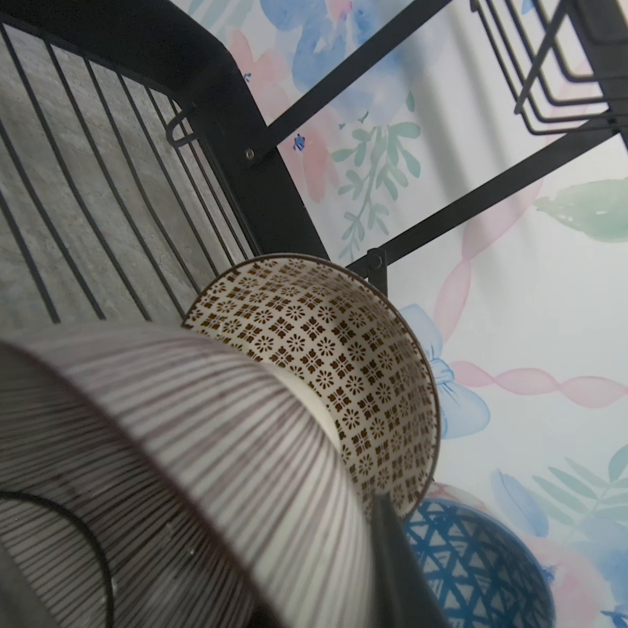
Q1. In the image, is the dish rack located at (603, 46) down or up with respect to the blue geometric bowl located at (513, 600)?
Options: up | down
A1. up

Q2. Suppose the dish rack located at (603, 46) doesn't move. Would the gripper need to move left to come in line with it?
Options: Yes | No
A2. No

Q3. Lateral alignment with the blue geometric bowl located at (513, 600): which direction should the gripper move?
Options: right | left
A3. right

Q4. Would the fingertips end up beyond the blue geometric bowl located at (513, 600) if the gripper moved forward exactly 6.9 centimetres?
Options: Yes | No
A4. Yes

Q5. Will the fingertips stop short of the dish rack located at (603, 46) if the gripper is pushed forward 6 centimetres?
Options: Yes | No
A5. Yes

